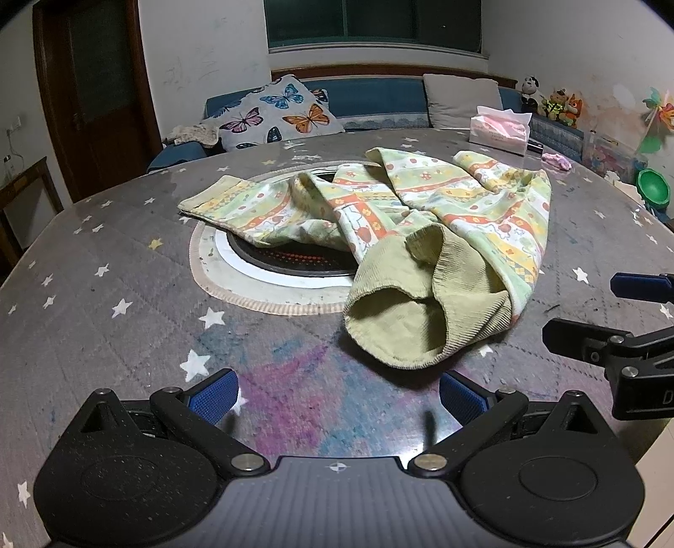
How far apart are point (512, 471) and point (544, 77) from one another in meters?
2.794

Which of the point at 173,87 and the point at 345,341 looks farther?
the point at 173,87

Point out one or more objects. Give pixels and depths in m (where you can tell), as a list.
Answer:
- round burner inset (277, 265): 0.275 m
- round star-print table (105, 295): 0.253 m
- green bowl (652, 185)
- olive waistband (404, 320): 0.197 m

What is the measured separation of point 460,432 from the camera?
7.2 centimetres

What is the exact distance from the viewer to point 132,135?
157.6cm

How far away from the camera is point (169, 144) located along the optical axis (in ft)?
3.961

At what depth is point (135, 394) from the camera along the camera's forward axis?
0.174 meters

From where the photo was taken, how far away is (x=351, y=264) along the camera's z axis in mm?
266

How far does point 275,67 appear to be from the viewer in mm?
1787

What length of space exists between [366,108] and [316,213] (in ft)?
5.767

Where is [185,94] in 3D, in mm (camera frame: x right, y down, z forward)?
(-942, -1238, 1453)

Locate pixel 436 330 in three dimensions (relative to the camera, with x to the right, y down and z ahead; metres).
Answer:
(0.061, 0.021, 0.192)

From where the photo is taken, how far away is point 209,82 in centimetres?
145.6

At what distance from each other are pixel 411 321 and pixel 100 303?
0.287 m

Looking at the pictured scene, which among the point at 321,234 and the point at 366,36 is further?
the point at 366,36

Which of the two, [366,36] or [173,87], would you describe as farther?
[366,36]

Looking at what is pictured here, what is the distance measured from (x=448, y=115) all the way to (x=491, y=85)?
1.578 feet

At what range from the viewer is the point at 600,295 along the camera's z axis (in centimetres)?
21.7
